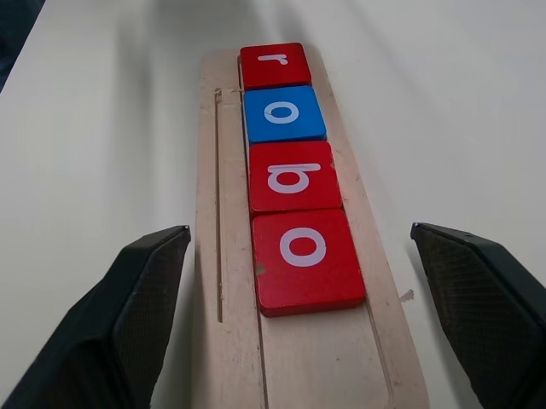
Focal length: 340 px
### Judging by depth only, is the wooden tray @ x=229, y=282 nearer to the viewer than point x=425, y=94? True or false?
True

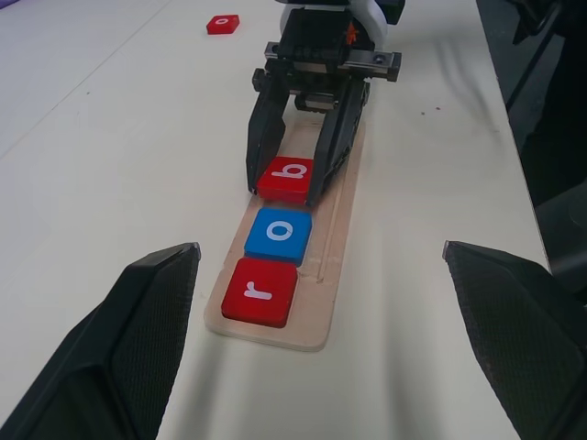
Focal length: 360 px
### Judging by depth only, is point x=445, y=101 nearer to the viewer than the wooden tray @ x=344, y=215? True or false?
False

